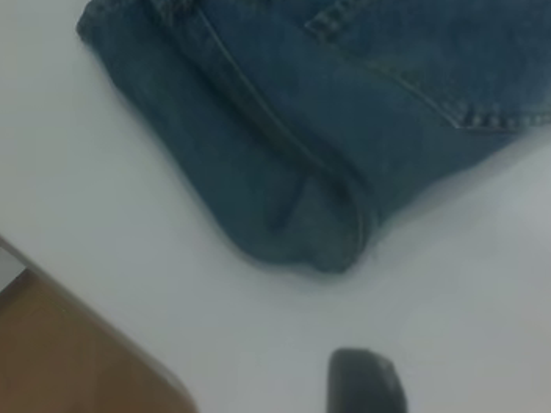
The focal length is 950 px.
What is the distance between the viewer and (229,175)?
471 millimetres

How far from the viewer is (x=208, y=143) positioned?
482 mm

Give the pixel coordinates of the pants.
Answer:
(376, 28)

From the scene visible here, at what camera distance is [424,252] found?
45.1 centimetres

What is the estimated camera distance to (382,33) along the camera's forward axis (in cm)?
51.5

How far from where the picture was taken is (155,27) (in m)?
0.522

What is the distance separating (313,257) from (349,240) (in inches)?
0.74

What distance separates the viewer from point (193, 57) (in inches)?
20.01

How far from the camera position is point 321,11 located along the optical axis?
0.525 m

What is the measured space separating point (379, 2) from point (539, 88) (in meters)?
0.098

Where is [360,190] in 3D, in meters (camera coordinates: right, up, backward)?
(0.041, 0.008, -0.463)

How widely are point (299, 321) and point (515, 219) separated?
0.114m

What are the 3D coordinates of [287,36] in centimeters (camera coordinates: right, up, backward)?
(0.6, 9.2, -51.3)

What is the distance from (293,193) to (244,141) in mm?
40

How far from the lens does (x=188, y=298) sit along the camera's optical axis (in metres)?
0.445
